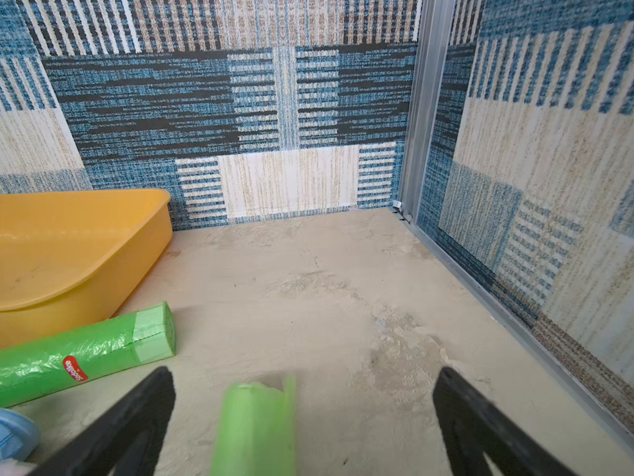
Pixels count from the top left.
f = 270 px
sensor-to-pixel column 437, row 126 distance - 17.7 inches.
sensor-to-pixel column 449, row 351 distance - 10.2 inches.
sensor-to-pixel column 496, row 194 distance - 13.7 inches.
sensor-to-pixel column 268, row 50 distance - 15.6 inches.
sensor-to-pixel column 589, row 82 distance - 9.4 inches.
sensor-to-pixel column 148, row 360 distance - 9.3 inches.
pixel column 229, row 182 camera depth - 18.7 inches.
